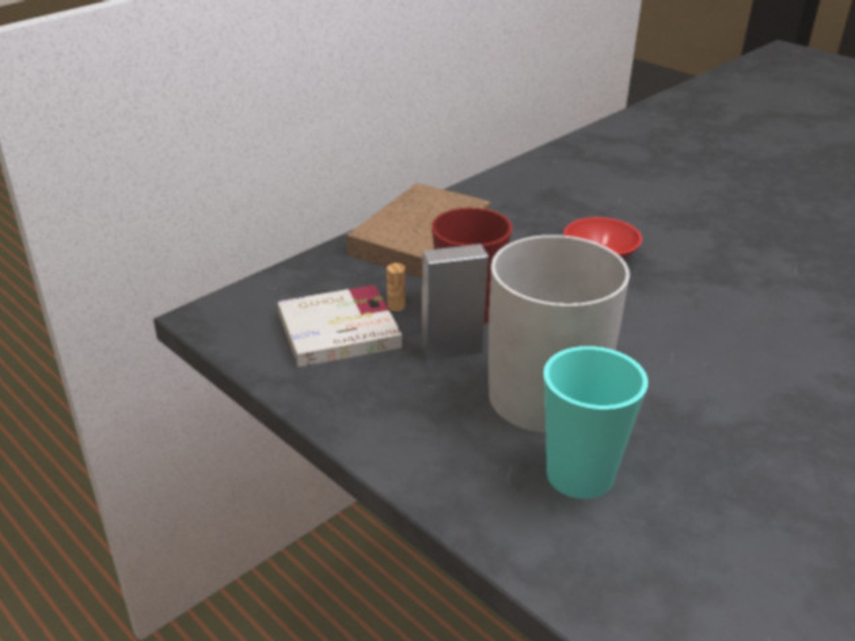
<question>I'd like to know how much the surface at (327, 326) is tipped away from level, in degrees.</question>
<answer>about 0 deg</answer>
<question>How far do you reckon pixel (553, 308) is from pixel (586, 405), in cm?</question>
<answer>about 9.0cm</answer>
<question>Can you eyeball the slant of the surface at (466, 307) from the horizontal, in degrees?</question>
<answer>about 90 deg</answer>
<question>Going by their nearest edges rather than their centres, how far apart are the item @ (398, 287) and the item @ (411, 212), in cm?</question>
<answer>about 5.3cm</answer>
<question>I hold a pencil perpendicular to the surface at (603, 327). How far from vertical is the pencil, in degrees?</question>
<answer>about 89 deg</answer>
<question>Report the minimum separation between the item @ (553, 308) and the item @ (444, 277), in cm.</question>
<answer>about 2.9cm</answer>
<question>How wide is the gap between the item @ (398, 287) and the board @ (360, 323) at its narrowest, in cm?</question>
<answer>about 0.7cm</answer>
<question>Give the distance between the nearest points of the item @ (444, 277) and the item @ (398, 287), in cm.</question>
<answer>about 6.8cm</answer>
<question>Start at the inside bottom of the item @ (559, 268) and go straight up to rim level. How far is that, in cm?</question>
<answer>about 13.0cm</answer>
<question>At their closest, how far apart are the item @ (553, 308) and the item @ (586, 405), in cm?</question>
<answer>about 1.1cm</answer>
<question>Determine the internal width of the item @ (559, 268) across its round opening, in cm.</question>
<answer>about 10.7cm</answer>
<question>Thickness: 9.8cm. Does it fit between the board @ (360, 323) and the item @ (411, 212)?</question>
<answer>no</answer>
